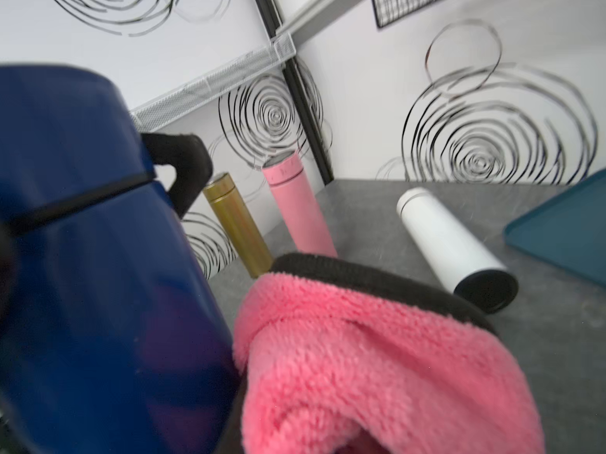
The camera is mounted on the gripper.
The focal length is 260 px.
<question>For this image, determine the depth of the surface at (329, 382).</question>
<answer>2 inches</answer>
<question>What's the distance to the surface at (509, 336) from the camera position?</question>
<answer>12 inches</answer>
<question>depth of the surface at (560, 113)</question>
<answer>18 inches</answer>
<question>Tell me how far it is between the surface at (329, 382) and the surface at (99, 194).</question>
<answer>3 inches</answer>
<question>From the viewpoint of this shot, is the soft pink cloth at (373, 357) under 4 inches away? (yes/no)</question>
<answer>yes</answer>
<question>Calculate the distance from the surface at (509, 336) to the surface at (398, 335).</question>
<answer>13 inches</answer>
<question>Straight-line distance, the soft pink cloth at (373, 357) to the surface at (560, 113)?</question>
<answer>23 inches</answer>
